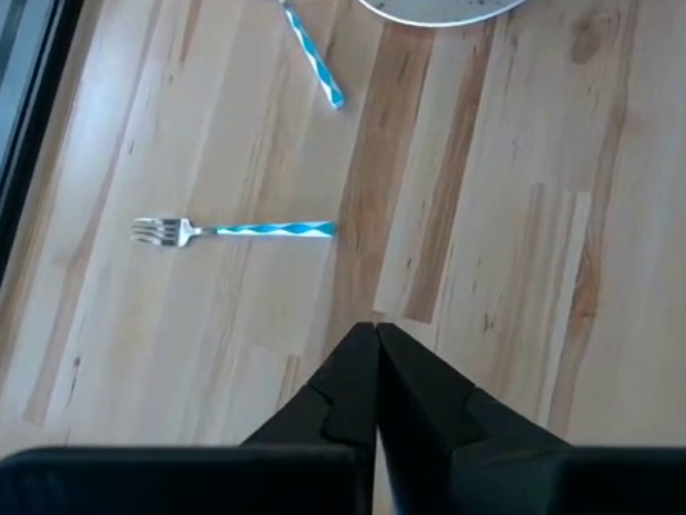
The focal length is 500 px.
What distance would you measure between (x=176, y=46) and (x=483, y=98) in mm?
285

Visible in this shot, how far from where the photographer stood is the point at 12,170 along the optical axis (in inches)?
18.55

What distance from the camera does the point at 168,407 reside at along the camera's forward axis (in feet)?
1.328

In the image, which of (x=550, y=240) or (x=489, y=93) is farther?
(x=489, y=93)

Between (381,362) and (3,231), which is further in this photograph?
(3,231)

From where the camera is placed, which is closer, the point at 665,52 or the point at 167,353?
the point at 665,52

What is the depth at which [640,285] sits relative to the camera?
1.068 feet

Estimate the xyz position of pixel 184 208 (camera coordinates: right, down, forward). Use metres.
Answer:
(-0.138, -0.042, 0.429)

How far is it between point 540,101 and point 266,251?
0.236 meters

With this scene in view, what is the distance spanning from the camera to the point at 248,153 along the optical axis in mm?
420

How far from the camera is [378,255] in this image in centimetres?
37.6

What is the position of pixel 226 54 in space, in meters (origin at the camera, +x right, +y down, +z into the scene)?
(-0.104, -0.182, 0.442)

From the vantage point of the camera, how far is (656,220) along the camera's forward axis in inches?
12.94

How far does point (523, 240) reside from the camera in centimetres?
35.0

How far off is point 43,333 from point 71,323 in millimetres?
32

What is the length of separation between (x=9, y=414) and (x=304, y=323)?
300 millimetres

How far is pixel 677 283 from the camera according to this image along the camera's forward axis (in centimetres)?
32.0

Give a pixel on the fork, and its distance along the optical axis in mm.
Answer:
[234, 229], 407 mm
